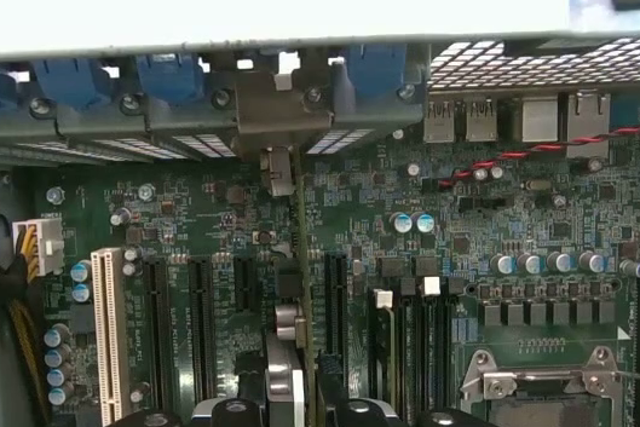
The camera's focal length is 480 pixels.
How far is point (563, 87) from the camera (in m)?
0.175
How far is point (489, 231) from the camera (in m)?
0.215
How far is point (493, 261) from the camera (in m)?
0.214
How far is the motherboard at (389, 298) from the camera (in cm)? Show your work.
True size ≈ 27.3 cm
Edge pixels: (44, 288), (636, 306)
Size in pixels = sqrt((636 - 44)^2 + (306 - 288)^2) = 592 px
Depth = focal length * true size / size in pixels = 480 * 27.3 / 592 = 22.1 cm
